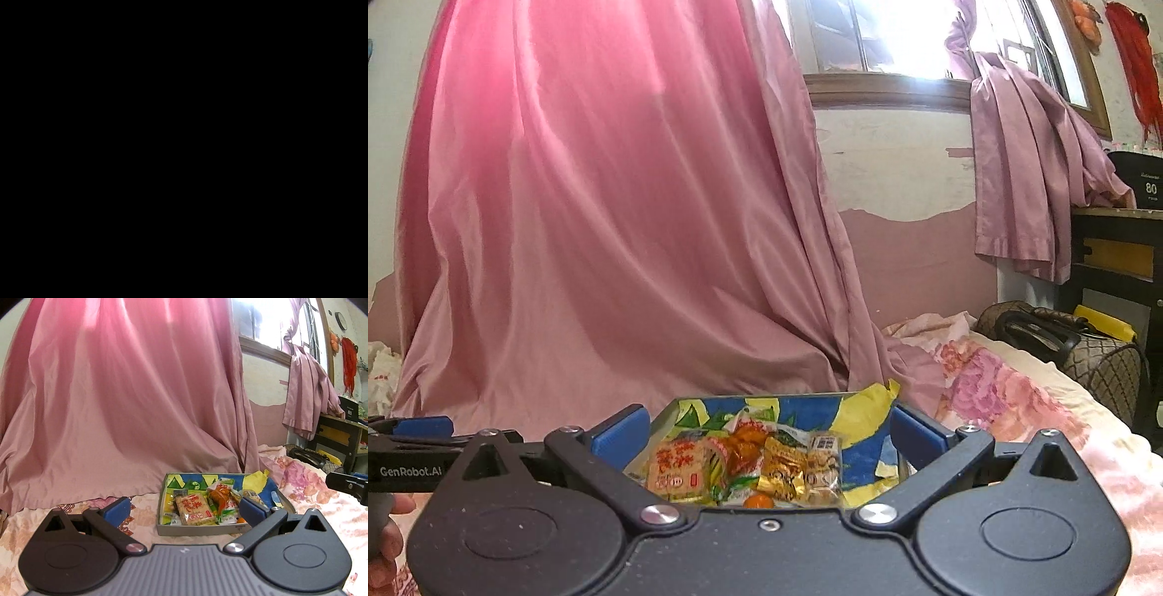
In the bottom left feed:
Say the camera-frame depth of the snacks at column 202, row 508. In camera coordinates, the snacks at column 202, row 508 have a depth of 397 mm.
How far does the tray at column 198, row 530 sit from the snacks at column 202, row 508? distance from the snacks at column 202, row 508 to the tray at column 198, row 530 is roughly 67 mm
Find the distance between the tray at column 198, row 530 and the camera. The depth of the tray at column 198, row 530 is 344 mm.
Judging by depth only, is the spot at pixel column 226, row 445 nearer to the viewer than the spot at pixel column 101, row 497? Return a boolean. false
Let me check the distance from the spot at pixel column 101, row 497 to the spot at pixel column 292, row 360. The spot at pixel column 292, row 360 lies at a distance from the spot at pixel column 101, row 497 of about 1077 mm.
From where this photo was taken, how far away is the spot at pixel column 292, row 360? Relative to the camera, the spot at pixel column 292, row 360 sits at a depth of 678 mm.
